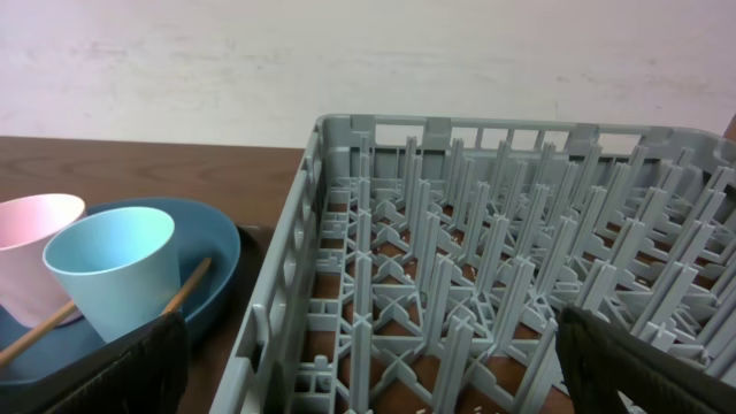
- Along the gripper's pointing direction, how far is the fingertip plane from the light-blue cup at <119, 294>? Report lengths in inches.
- It's 4.6 in.
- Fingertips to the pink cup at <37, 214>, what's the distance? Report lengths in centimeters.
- 32.7 cm in a straight line.
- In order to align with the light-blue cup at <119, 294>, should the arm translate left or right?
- Going by the photo, left.
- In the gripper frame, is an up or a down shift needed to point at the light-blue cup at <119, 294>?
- Move down.
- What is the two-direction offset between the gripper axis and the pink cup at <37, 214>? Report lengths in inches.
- Shift 10.3 in left and 2.2 in down.
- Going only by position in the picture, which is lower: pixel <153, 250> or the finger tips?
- In the picture, the finger tips appear lower than pixel <153, 250>.
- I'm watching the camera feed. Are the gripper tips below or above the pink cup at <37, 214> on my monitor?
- In the image, the gripper tips are below the pink cup at <37, 214>.
